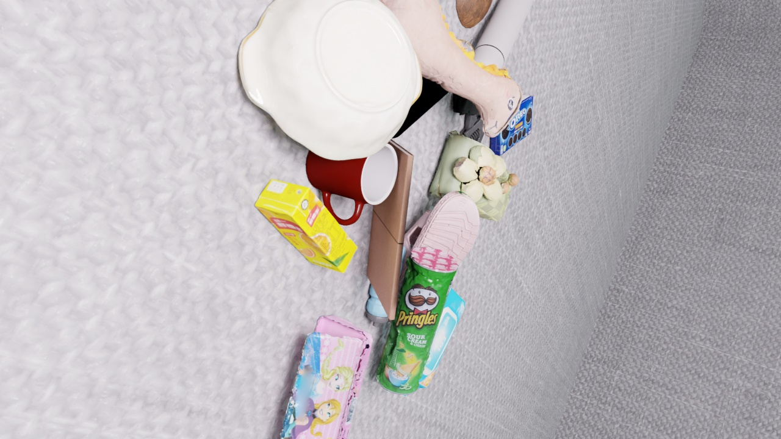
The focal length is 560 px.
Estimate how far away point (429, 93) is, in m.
0.75
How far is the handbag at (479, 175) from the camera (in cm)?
93.2
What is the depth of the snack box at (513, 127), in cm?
111.1
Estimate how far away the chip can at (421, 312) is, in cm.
83.6
